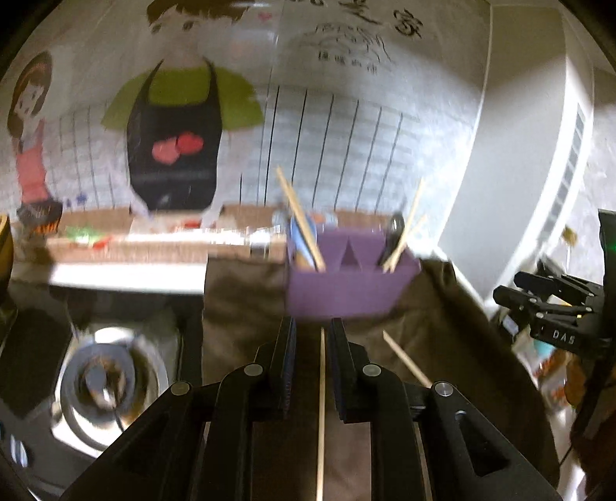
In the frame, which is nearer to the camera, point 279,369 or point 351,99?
point 279,369

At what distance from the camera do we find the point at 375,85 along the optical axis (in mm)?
300

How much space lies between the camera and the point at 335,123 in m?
0.331

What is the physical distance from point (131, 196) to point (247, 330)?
0.994 ft

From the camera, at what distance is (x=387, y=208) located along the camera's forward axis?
437 mm

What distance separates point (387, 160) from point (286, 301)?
28.7 cm

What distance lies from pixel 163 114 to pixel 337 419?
1.540 ft

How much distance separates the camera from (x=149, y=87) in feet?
0.767

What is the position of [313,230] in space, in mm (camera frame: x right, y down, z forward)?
(7, -28, 330)

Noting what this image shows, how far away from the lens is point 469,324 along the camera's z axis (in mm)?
343

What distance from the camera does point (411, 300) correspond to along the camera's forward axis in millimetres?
401

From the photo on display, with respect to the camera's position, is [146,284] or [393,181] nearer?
[146,284]

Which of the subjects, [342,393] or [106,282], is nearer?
[342,393]

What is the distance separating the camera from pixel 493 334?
0.999ft

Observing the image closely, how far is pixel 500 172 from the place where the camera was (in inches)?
12.46

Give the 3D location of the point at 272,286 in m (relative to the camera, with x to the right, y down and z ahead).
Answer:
(-0.057, 0.058, 0.384)

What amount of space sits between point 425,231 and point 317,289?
1.048ft

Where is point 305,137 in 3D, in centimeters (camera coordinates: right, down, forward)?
(-0.4, -17.3, 33.7)

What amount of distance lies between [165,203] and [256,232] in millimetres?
171

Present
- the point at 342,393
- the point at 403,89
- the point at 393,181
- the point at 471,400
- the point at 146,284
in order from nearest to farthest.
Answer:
the point at 342,393 < the point at 471,400 < the point at 403,89 < the point at 146,284 < the point at 393,181

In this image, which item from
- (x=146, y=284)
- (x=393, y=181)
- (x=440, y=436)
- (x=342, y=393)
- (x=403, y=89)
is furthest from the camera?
(x=393, y=181)

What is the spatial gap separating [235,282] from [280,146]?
22.3 cm

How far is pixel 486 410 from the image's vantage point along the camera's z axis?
0.728 ft
